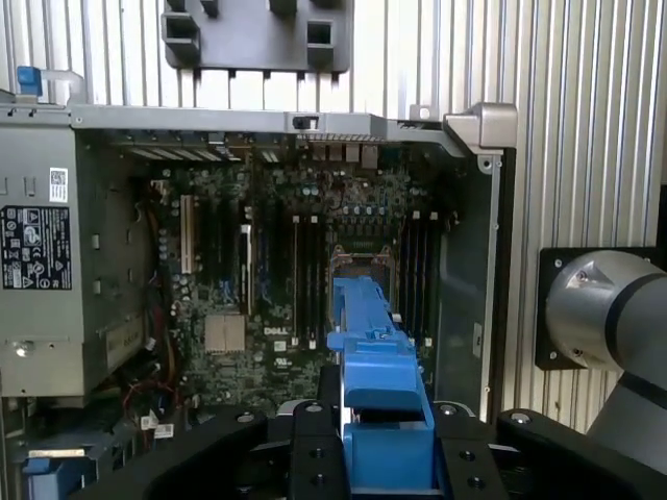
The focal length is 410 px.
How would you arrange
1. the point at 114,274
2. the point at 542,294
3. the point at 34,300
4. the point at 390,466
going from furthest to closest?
the point at 542,294 > the point at 114,274 > the point at 34,300 > the point at 390,466

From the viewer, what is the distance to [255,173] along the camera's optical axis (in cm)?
45.2

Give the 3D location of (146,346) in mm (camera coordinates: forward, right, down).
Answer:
(464, -211, 102)

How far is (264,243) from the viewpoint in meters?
0.471

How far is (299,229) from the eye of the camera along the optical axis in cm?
47.3

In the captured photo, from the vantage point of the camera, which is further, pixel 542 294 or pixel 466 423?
pixel 542 294

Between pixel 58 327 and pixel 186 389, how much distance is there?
20.0 centimetres

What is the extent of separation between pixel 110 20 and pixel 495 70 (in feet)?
1.479

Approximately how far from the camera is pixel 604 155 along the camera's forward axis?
20.54 inches

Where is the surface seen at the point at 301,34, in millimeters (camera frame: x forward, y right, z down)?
(468, -36, -253)

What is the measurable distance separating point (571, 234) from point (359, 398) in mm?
525

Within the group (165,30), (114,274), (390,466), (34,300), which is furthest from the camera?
(165,30)

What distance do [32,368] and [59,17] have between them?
382 millimetres

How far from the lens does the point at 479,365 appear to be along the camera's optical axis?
0.372 metres

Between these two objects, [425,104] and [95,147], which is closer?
[95,147]

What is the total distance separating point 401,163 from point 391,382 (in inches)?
15.81

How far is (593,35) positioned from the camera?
0.506 meters

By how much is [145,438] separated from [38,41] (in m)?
0.449

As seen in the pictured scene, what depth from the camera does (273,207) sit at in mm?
470

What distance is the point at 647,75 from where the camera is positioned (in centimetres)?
51.5

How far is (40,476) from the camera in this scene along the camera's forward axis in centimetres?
33.8

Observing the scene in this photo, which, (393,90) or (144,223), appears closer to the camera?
(144,223)

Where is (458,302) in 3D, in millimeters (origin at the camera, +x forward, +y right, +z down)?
(438, 133, 50)
